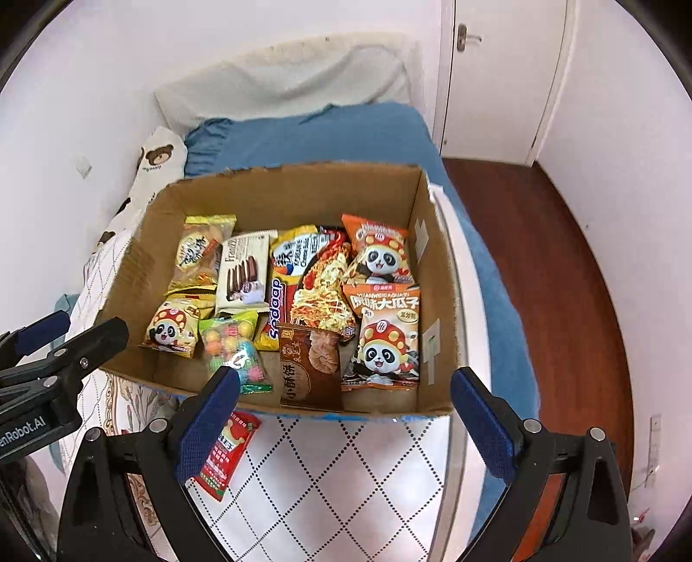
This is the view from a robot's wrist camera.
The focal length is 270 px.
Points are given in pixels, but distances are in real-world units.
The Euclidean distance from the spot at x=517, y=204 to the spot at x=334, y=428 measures 167 centimeters.
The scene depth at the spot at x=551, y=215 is 128 centimeters.
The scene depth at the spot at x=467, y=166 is 149 centimeters.
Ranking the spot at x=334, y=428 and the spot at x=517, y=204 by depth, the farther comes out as the spot at x=517, y=204.
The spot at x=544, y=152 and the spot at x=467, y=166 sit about 63 centimeters from each other.
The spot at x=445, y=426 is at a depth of 22 centimeters.
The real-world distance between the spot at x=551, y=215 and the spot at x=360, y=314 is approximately 173 centimeters.
